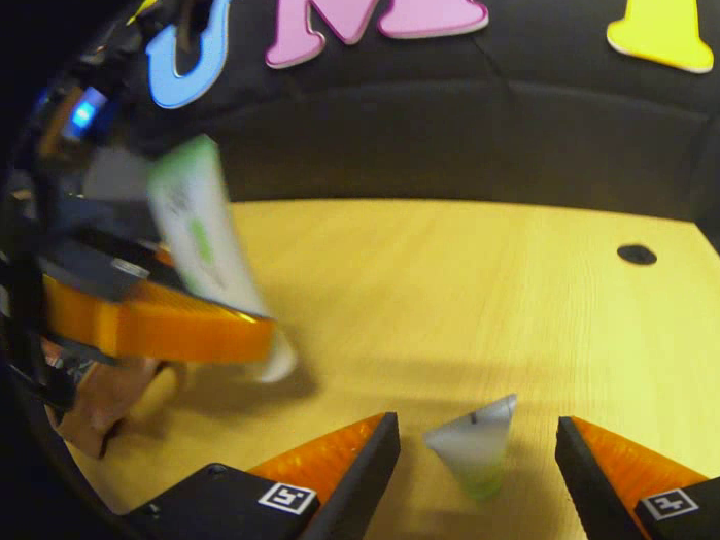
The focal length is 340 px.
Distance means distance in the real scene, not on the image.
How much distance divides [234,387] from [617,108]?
0.597 m

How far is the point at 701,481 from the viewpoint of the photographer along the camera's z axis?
36 millimetres

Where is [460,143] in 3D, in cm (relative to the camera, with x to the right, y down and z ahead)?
(14.0, -22.1, 45.4)

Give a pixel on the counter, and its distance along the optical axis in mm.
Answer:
[476,297], 326 mm

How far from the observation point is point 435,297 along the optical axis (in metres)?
0.345

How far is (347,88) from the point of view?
1.524 feet

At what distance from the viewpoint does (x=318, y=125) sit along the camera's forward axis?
1.785ft

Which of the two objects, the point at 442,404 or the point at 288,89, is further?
the point at 288,89

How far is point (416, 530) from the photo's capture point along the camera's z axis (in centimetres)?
14.7

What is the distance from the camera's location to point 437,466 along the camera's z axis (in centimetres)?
18.5

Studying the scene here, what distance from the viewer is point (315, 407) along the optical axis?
10.38 inches

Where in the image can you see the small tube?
(476, 441)

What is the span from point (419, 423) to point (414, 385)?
0.040m

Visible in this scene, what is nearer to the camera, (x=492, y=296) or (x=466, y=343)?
(x=466, y=343)

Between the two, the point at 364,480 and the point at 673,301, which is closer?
the point at 364,480

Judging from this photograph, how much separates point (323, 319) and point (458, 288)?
15.5 cm

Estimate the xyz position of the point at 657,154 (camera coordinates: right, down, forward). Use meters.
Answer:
(0.393, -0.202, 0.294)

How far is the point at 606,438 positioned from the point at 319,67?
61.2 centimetres

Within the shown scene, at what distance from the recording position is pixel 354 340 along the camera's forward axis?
0.322 metres
